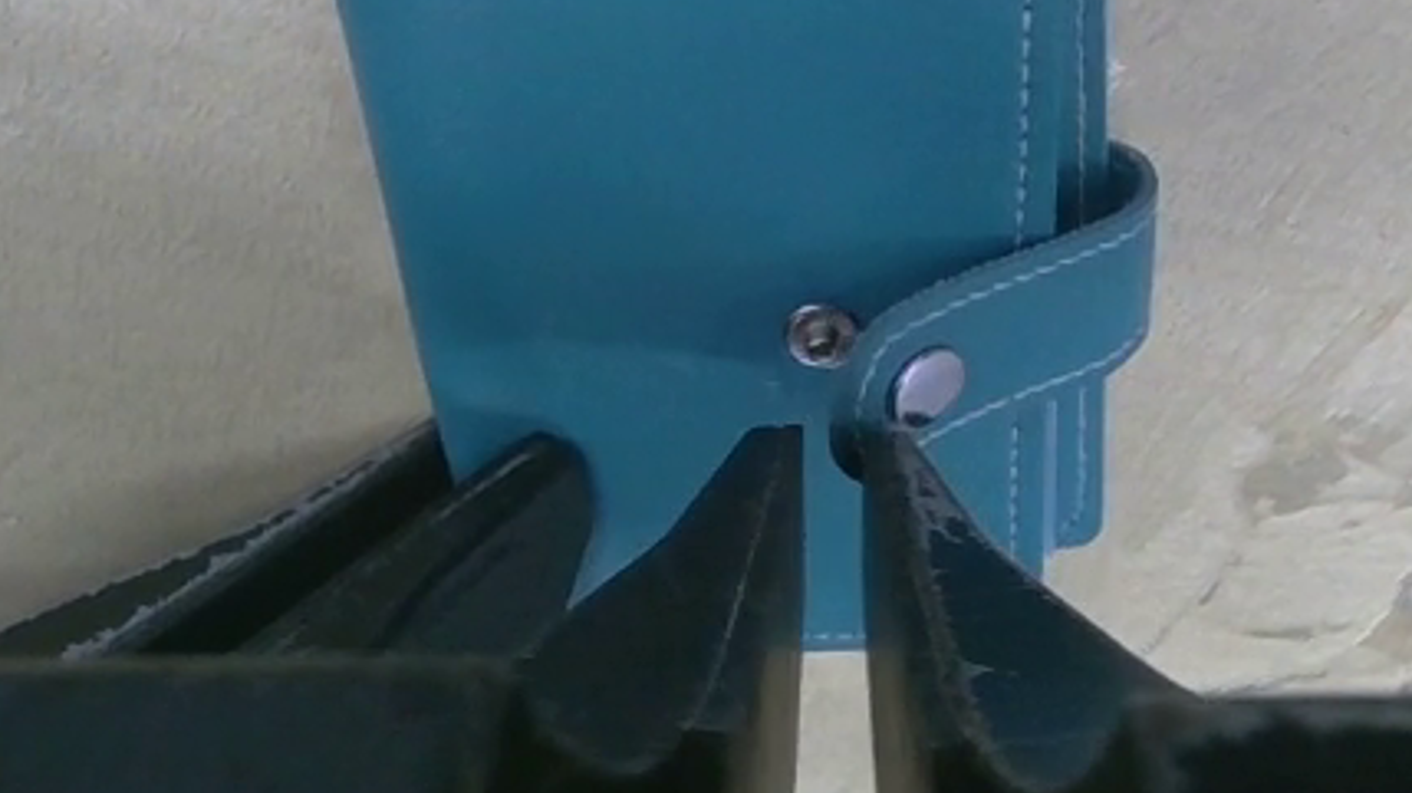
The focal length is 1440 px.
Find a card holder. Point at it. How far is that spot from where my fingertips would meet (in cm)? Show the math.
Where the fingertips would meet: pixel (834, 478), depth ≈ 14.8 cm
Card holder: pixel (771, 205), depth ≈ 15.3 cm
Ahead = object depth - fingertip depth = 15.3 - 14.8 = 0.5 cm
Right of the fingertips ≈ -0.7 cm
Down from the fingertips ≈ -2.8 cm
Total distance = √(ahead² + right² + down²) = √(0.5² + (-0.7)² + (-2.8)²) = 2.9 cm
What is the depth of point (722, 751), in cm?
6.7
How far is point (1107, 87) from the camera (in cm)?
16.8
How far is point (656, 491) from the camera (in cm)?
17.1
